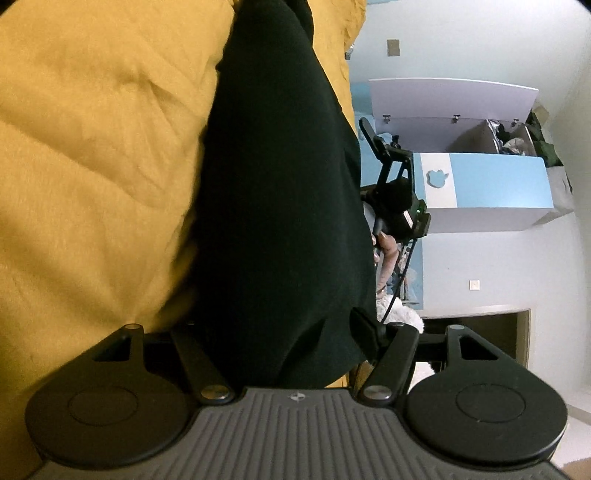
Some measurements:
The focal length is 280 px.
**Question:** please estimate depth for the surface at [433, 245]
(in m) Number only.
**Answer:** 2.19

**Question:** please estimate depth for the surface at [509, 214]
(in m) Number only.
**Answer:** 1.64

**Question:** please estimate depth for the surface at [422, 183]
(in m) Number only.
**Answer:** 1.73

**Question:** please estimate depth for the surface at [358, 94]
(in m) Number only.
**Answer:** 2.04

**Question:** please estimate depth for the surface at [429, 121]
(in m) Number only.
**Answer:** 1.90

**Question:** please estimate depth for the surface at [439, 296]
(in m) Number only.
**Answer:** 2.11

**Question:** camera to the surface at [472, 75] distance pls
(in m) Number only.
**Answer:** 1.67

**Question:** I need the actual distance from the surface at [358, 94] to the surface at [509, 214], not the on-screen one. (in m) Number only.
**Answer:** 1.55

